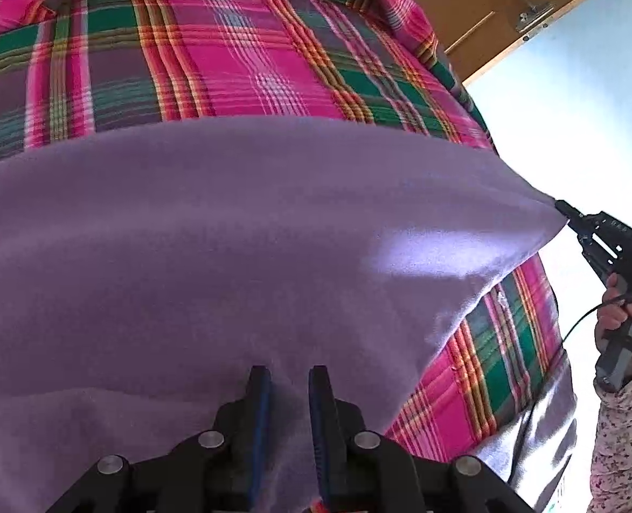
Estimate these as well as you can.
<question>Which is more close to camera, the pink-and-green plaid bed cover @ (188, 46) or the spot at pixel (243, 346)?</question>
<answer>The spot at pixel (243, 346)</answer>
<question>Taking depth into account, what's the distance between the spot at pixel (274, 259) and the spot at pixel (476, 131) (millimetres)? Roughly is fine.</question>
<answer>350 millimeters</answer>
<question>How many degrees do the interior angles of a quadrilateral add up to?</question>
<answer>They add up to 360 degrees.</answer>
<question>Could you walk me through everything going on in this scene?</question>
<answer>A purple cloth is stretched over a pink, green and yellow plaid fabric, with one corner pulled out to the right by a black hand-held gripper. A second black gripper's two jaws reach in from the bottom edge, and a hand with a floral sleeve holds the one on the right. Behind them are a pale wall or floor and a brown wooden surface in the upper right.</answer>
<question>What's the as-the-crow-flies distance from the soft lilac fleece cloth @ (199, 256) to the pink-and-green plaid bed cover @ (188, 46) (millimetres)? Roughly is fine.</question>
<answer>159 millimeters</answer>
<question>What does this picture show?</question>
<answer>It shows a purple cloth being held by its corner with a black gripper above a colourful plaid fabric, while another gripper's open jaws point in from below.</answer>
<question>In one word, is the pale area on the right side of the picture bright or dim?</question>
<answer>Bright</answer>
